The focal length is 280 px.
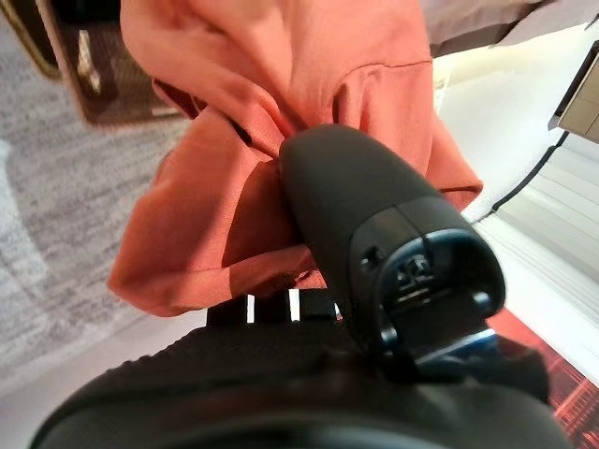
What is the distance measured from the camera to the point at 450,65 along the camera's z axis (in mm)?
1152

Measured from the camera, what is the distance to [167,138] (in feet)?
2.395

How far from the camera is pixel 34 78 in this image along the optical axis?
1.719 ft

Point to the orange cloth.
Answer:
(278, 139)
